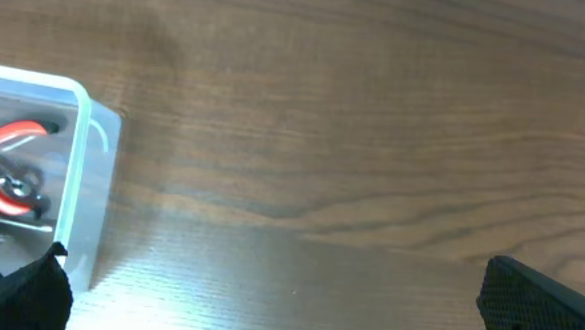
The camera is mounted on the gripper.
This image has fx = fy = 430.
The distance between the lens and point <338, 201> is 38 cm.
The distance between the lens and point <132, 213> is 37 cm.
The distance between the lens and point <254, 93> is 38 cm.
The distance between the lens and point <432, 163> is 38 cm.
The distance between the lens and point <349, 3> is 38 cm.
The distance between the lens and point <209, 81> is 38 cm.
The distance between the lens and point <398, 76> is 38 cm.
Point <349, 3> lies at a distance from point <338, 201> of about 18 cm.
